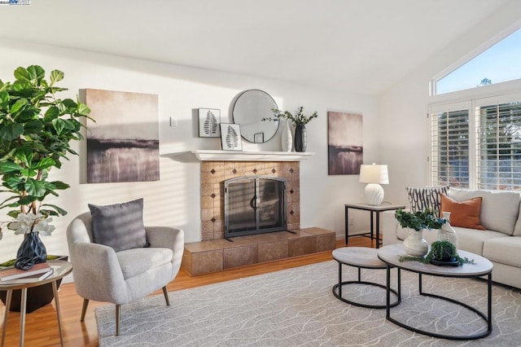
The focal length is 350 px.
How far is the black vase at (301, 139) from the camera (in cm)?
489.5
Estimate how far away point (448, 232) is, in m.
2.684
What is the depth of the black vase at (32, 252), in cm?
232.8
